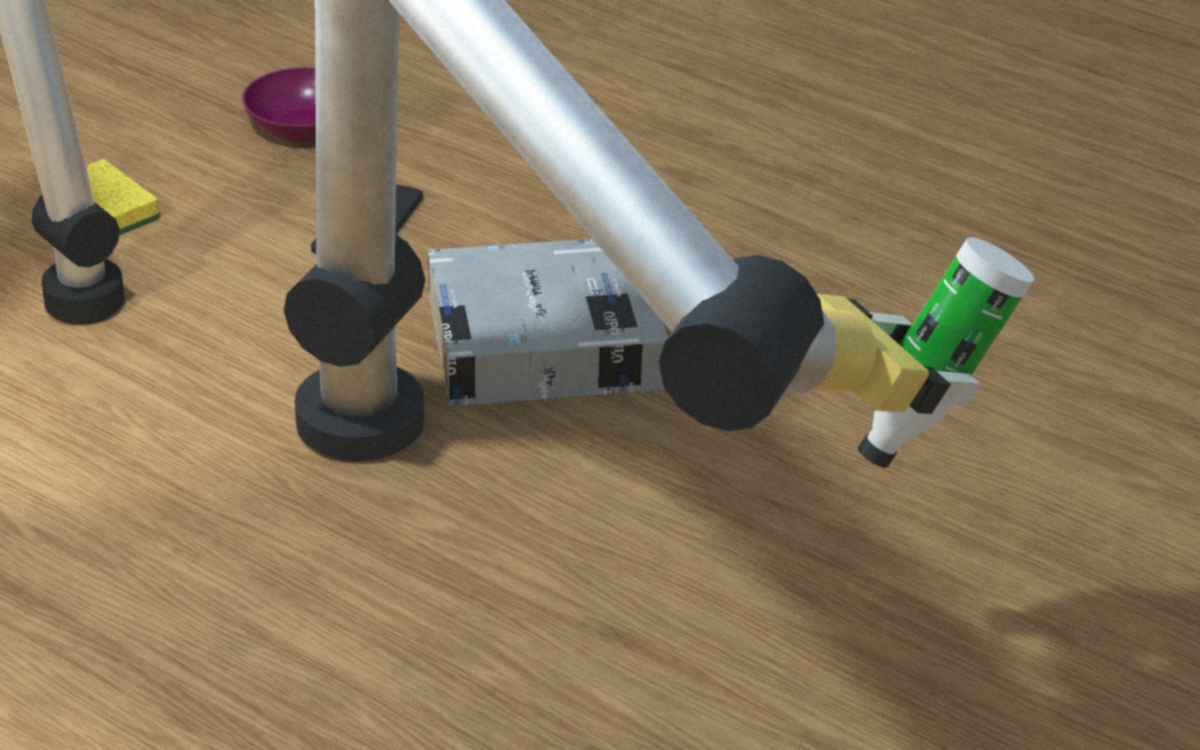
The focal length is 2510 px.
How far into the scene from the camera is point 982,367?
2459 millimetres

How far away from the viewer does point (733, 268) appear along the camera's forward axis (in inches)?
72.72

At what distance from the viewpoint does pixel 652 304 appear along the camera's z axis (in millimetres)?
1862

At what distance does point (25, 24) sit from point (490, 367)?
0.53 meters

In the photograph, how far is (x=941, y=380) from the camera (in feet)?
6.43

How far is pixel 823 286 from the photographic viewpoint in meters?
2.57

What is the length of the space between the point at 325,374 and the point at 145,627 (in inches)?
12.11

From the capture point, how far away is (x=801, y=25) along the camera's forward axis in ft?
9.91

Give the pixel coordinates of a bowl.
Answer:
[284, 103]

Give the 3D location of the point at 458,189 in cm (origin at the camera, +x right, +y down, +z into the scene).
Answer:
(-15.2, -19.9, 270.1)

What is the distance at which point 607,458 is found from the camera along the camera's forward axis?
232.8cm

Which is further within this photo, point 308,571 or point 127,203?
point 127,203

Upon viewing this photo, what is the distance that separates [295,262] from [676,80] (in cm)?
56.4

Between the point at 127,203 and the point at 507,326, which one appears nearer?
the point at 507,326

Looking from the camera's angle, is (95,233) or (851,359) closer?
(851,359)

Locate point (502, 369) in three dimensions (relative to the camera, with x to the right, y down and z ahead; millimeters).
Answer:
(-92, -5, 2371)

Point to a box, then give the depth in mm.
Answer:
[540, 323], 2401 mm

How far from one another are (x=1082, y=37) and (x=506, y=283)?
928 mm

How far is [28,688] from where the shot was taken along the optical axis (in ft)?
6.76
